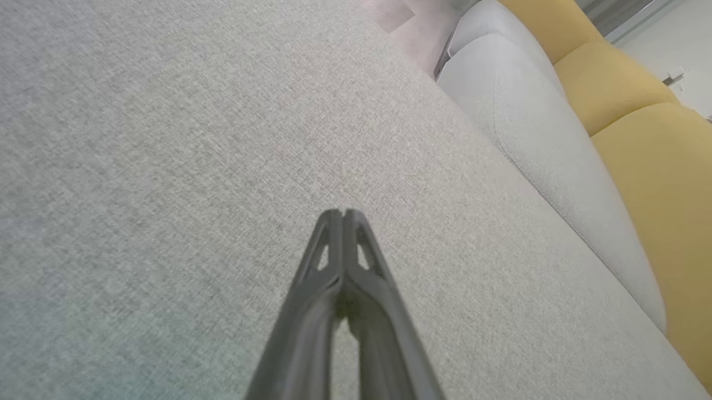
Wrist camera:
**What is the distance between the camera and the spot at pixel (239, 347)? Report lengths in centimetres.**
Around 12.5 centimetres.

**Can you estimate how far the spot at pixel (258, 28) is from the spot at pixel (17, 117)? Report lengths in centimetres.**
Roughly 13.9 centimetres.

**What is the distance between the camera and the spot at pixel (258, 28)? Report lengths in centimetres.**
It's about 21.8 centimetres away.

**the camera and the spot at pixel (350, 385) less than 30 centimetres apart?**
Yes

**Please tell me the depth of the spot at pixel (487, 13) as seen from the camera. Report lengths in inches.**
I'd say 76.8 inches.

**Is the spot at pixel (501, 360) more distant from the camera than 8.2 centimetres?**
Yes

